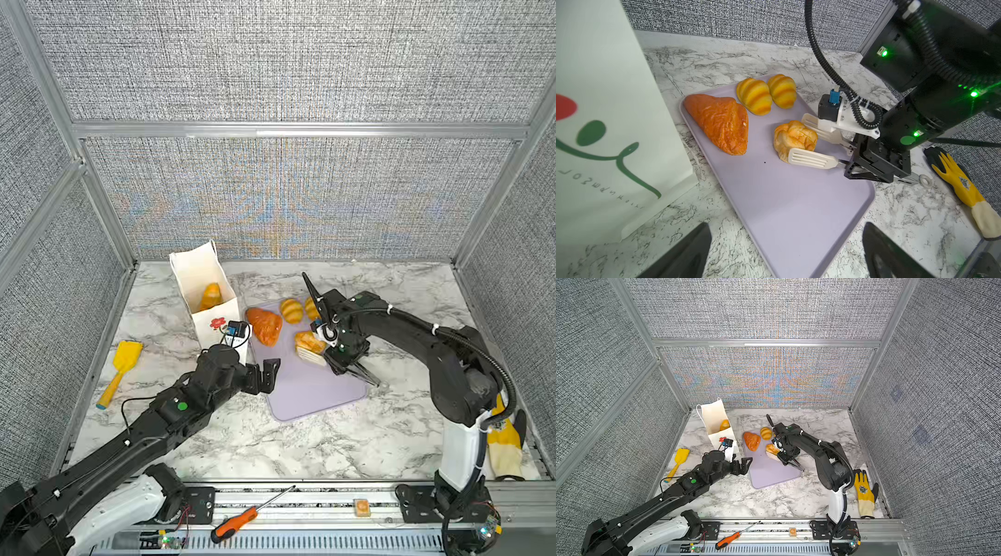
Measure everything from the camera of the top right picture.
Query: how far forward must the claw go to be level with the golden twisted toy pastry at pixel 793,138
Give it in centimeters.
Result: 20.9 cm
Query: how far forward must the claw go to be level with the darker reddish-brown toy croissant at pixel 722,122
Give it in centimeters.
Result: 19.4 cm
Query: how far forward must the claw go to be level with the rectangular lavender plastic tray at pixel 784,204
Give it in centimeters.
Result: 14.0 cm
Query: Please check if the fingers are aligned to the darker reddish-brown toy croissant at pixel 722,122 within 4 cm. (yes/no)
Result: no
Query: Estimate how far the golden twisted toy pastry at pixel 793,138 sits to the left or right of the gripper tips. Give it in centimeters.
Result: right: 2.0 cm
